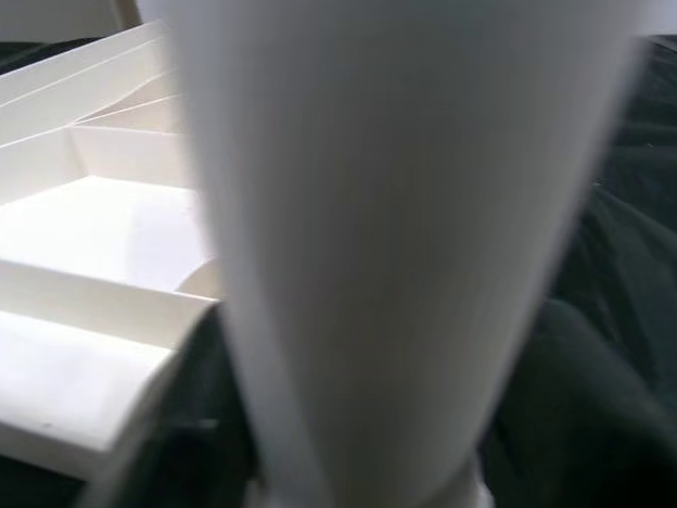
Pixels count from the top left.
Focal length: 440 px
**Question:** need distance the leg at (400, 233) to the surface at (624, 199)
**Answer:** about 181mm

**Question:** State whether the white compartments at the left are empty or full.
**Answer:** mostly empty

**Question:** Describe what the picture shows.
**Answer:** A blurry, tapered white object held up close to the camera fills the middle of the view, with a white divided tray-like item at the left and dark fabric behind.

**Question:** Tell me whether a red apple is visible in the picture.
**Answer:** No, there is no red apple in view.

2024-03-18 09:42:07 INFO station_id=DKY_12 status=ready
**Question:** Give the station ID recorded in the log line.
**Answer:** The station ID is DKY_12.

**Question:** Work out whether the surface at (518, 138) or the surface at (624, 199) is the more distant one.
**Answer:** the surface at (624, 199)

